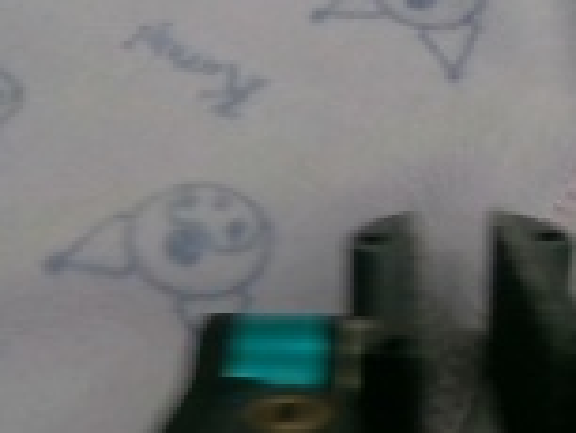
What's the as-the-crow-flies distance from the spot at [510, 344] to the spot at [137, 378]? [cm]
~5.5 cm
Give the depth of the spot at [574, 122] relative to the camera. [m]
~0.126 m
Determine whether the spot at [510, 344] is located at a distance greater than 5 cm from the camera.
Yes
